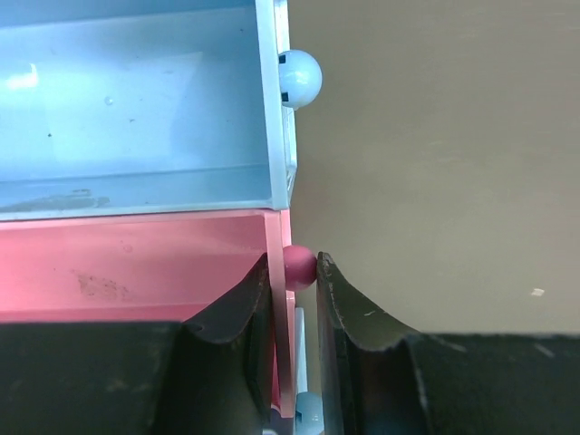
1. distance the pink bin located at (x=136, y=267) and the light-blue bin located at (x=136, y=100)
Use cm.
Measured point to point, the pink bin located at (x=136, y=267) and the light-blue bin located at (x=136, y=100) are 7.8 centimetres apart.
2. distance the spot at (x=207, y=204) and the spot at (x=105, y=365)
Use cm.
Measured point to point, the spot at (x=207, y=204) and the spot at (x=105, y=365) are 8.6 centimetres apart.
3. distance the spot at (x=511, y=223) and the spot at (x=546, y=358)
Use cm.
Measured point to point, the spot at (x=511, y=223) and the spot at (x=546, y=358) are 16.0 centimetres apart.
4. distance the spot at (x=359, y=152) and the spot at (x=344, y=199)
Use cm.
Measured point to point, the spot at (x=359, y=152) and the spot at (x=344, y=199) are 2.3 centimetres apart.
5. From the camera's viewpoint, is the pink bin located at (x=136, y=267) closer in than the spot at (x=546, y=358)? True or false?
false
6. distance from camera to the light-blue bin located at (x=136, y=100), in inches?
The light-blue bin located at (x=136, y=100) sits 6.1 inches from the camera.
